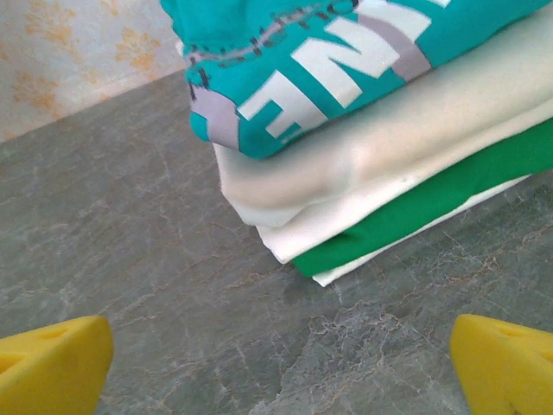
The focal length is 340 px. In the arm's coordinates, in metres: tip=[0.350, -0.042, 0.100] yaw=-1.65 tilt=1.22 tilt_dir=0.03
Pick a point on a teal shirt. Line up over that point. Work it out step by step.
Teal shirt: pixel (346, 52)
Spot straight below the gripper: (332, 403)
Gap right in the picture ≈ 0.034 m
Gap up in the picture ≈ 0.096 m
Picture right, in the arm's axes = (cos(yaw), sin(yaw)) = (cos(-1.65), sin(-1.65)) = (-0.079, -0.997)
Picture up, in the arm's axes = (-sin(yaw), cos(yaw)) = (0.997, -0.079)
Move = gap right × picture right + gap up × picture up = 0.034 × (-0.079, -0.997) + 0.096 × (0.997, -0.079) = (0.093, -0.041) m
New position = tip + move = (0.350, -0.042) + (0.093, -0.041) = (0.443, -0.083) m
Length of the move = √(0.093² + (-0.041)²) = 0.102 m
Lined up already (within 0.02 m)? 0.102 ≥ 0.02, so no
